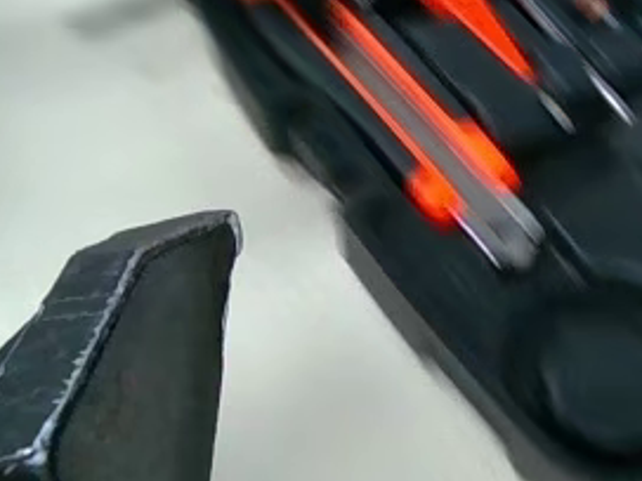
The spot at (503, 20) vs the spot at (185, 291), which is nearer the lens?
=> The spot at (185, 291)
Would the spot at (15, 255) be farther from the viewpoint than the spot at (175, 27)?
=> No
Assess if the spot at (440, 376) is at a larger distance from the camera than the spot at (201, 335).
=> Yes
